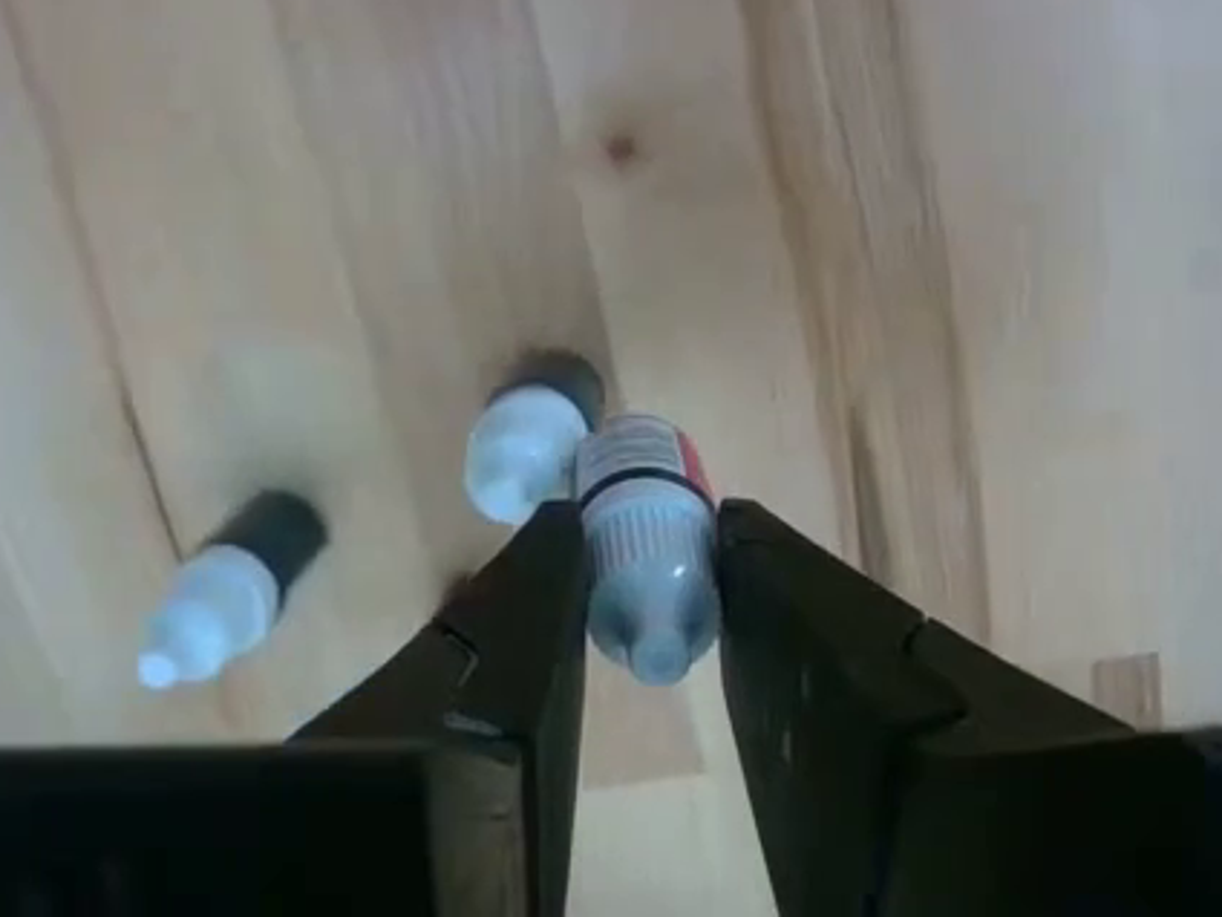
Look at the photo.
Checking: how far is the small bottle at pixel (232, 583) from my camera right now in inches? Roughly is fine. Don't use digits. Six inches
